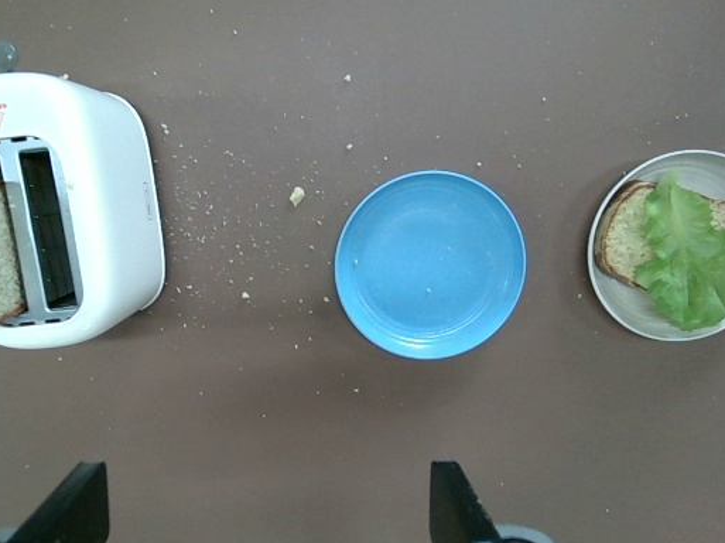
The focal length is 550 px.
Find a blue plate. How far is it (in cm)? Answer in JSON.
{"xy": [431, 259], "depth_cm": 58.0}
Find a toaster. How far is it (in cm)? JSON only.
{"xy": [67, 146], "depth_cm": 42.0}
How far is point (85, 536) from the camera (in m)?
0.134
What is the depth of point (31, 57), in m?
0.564
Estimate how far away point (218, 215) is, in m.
0.585
